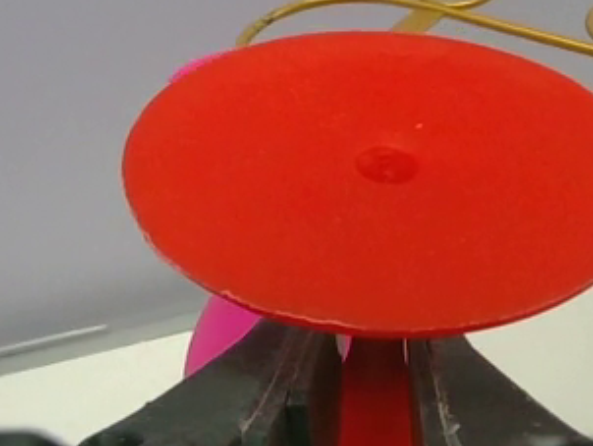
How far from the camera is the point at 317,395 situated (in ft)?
0.328

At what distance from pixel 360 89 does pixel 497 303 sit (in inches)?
1.99

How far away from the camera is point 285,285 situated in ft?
0.295

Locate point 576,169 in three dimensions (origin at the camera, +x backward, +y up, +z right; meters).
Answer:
(-0.104, 0.007, 0.039)

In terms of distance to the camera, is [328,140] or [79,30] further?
[79,30]

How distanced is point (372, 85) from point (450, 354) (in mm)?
47

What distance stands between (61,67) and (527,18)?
1.124ft

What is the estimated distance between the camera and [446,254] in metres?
0.092

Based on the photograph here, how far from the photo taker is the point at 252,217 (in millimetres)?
100

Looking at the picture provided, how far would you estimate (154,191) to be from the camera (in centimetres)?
10.4

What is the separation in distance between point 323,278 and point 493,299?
0.020m

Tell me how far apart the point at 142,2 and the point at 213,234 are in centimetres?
45.1

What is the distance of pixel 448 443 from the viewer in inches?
2.82

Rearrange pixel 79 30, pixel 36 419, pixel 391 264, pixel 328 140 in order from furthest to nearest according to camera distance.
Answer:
pixel 36 419, pixel 79 30, pixel 328 140, pixel 391 264

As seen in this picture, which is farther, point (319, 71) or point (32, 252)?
point (32, 252)

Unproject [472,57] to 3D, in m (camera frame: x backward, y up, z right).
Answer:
(-0.130, 0.029, 0.031)

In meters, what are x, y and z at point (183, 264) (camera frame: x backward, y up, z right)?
(-0.093, -0.005, -0.013)

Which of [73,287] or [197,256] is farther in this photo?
[73,287]

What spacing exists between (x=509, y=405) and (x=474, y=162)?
3.8cm

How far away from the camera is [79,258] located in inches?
24.77

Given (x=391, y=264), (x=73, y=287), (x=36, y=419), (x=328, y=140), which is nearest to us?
(x=391, y=264)

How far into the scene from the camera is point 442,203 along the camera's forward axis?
10.0cm

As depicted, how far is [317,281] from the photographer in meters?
0.090
